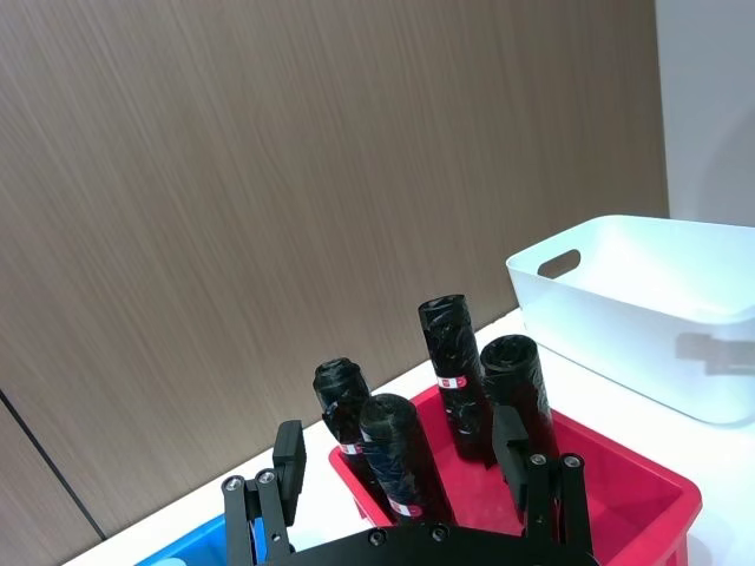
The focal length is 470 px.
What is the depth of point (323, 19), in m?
0.520
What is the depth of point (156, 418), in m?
0.516
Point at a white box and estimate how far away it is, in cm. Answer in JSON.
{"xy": [654, 311], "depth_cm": 40.6}
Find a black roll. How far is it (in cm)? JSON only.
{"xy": [396, 448], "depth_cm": 29.5}
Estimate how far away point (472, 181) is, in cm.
65.0
